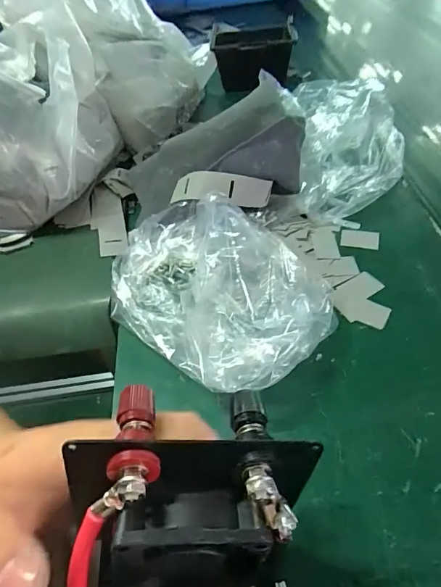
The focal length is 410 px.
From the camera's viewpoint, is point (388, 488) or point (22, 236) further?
point (22, 236)

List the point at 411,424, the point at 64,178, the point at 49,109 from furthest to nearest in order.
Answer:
the point at 64,178 > the point at 49,109 > the point at 411,424

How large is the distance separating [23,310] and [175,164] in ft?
0.635

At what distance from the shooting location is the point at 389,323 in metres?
0.309

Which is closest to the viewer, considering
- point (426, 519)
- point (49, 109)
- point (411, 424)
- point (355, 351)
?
point (426, 519)

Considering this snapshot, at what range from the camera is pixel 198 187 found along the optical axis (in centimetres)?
35.8

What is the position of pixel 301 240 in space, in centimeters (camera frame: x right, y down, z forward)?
(7.2, -4.7, 36.8)

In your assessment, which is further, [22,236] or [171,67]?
[171,67]

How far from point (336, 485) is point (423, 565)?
0.053 metres

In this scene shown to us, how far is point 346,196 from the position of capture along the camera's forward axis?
381 millimetres

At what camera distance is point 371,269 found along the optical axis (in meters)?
0.348

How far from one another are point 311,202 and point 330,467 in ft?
0.754

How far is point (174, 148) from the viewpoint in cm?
41.1

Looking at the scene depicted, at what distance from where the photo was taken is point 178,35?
0.592 meters

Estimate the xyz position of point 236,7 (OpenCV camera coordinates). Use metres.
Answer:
(0.034, -0.628, 0.911)

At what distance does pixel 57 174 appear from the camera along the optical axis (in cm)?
39.2

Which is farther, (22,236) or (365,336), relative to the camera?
(22,236)

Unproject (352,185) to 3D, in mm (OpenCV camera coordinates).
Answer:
(119, -98, 376)

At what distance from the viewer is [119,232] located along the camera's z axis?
389mm

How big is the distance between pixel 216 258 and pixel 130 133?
0.768 feet

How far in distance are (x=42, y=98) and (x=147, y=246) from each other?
0.488ft

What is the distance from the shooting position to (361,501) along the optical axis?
23.1 centimetres

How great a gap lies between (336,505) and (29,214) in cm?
34.4
